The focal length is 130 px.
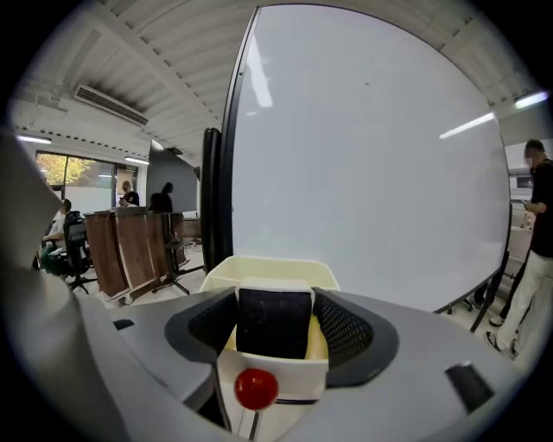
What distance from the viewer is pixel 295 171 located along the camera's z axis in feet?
0.474

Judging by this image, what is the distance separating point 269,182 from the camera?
5.89 inches

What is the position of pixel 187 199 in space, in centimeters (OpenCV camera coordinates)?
(-141.0, -33.5, 180.6)

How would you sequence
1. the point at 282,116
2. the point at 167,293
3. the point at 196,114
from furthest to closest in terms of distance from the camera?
the point at 196,114
the point at 167,293
the point at 282,116

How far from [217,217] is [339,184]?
156 millimetres

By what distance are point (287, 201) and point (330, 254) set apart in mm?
85

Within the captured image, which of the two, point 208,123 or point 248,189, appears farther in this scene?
point 208,123

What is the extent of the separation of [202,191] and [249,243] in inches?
3.51

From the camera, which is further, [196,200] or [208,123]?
[208,123]

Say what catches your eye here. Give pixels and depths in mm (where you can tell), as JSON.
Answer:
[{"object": "box", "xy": [269, 268]}, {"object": "red knob", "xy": [256, 388]}, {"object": "eraser", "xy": [274, 326], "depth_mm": 81}]

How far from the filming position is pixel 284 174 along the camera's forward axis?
146mm

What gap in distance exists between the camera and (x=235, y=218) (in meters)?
0.160

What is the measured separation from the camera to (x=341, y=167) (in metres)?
0.138

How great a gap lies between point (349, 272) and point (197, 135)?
4.411 m

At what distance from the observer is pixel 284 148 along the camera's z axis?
0.142 m

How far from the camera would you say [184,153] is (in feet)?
11.238

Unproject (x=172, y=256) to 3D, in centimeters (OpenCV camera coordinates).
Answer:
(-146.9, 50.2, 149.9)

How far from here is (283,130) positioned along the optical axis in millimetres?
138
